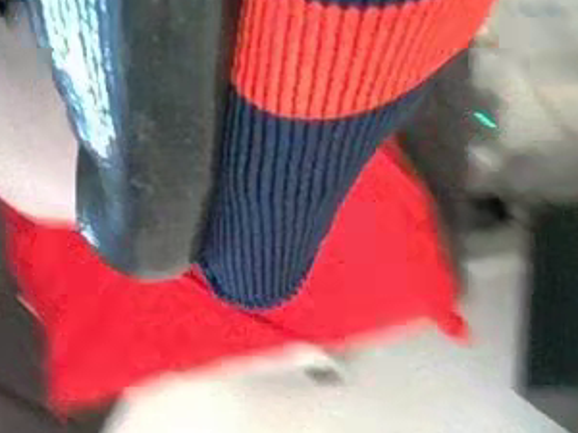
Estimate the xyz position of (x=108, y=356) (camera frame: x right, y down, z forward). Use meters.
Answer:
(-0.234, 0.182, 0.963)

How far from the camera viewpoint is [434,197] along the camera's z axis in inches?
35.10

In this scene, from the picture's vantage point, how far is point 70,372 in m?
0.989

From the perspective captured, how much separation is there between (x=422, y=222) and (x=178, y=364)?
1.156 feet

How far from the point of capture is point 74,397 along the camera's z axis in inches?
39.26

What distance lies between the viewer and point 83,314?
962 mm

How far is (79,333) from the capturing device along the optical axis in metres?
0.970

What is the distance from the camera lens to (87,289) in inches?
37.45

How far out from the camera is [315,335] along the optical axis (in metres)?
0.882

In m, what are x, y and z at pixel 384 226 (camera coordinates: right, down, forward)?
(0.098, 0.011, 0.823)

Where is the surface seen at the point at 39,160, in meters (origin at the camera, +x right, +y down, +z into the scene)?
(-0.226, -0.052, 0.679)

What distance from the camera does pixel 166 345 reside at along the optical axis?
0.939 meters

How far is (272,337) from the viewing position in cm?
89.9
